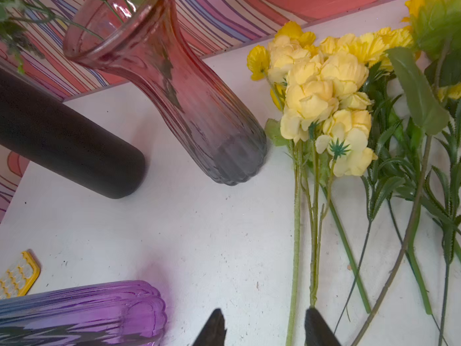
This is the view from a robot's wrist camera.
Q1. How far are the pincers' tips from the amber vase at pixel (177,81)?
A1. 20.0 cm.

